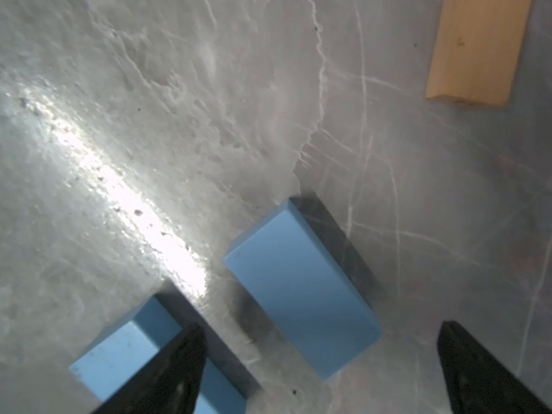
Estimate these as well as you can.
To reach the tan block located at (482, 25) from the image centre, should the gripper move towards or away from the image's left edge?
away from
Would a line sliding down from the top of the photo reach the tan block located at (482, 25) before the blue block located at (304, 286)?
yes
To close the gap between the tan block located at (482, 25) and the blue block located at (304, 286) by moving only the tan block located at (482, 25), which way should the arm slide it in the image, right or left?
left
In a Cartesian frame with y pointing up over the image, would subtracting the y of the tan block located at (482, 25) from the y of the blue block located at (304, 286) give a positive or negative number?
negative
